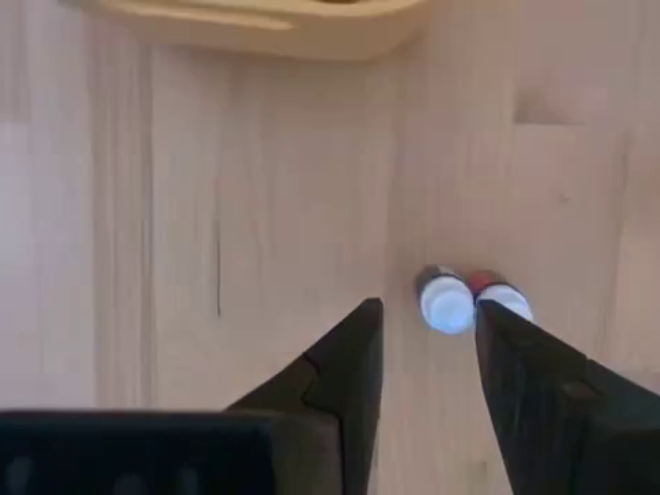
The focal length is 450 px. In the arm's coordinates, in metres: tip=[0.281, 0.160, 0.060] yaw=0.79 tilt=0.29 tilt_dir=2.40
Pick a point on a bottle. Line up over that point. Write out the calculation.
Bottle: pixel (447, 307)
Spot straight below the gripper: (422, 293)
Offset right in the image ≈ 0.008 m
Offset up in the image ≈ -0.004 m
Image right, in the arm's axes = (cos(yaw), sin(yaw)) = (cos(0.79), sin(0.79)) = (0.704, 0.710)
Image up, in the arm's axes = (-sin(yaw), cos(yaw)) = (-0.710, 0.704)
Move = offset right × image right + offset up × image up = 0.008 × (0.704, 0.710) + (-0.004) × (-0.710, 0.704) = (0.008, 0.003) m
New position = tip + move = (0.281, 0.160) + (0.008, 0.003) = (0.289, 0.163) m
Distance to move = √(0.008² + 0.003²) = 0.009 m
Lined up already (within 0.02 m)? 0.009 < 0.02, so yes
